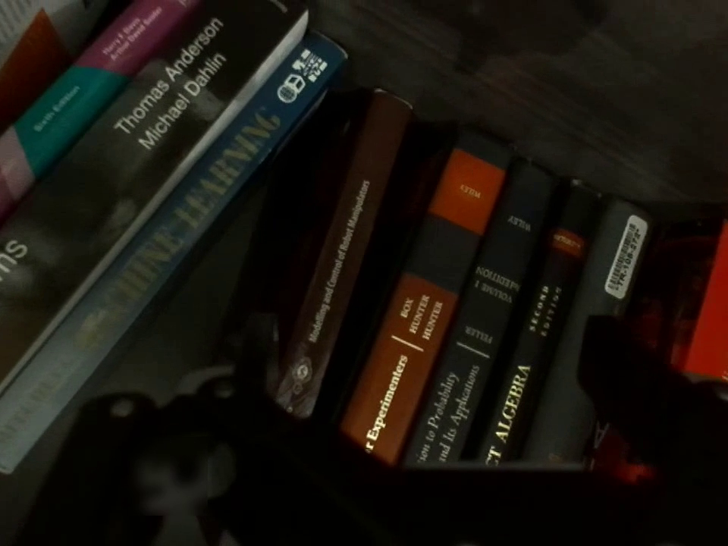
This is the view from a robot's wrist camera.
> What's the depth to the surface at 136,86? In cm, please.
about 21.1 cm
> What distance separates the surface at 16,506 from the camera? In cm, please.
about 34.3 cm
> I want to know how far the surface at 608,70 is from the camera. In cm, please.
about 22.0 cm
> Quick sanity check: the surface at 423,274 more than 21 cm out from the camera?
yes
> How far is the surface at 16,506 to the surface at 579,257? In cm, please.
about 37.1 cm
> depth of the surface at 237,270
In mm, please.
about 387 mm
